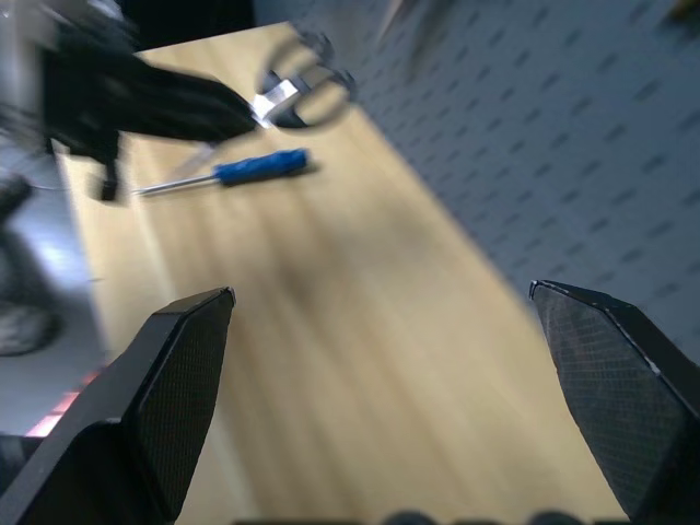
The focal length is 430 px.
Is point (171, 330) further away from the camera than point (522, 334)? Return a boolean.
=> False
Is point (121, 386) nearer to the camera than point (413, 284), or the other way round?
=> Point (121, 386)
What is the distance between the camera and point (560, 79)?
=> 234 millimetres
How much distance separates the camera from point (695, 259)?
=> 209 millimetres
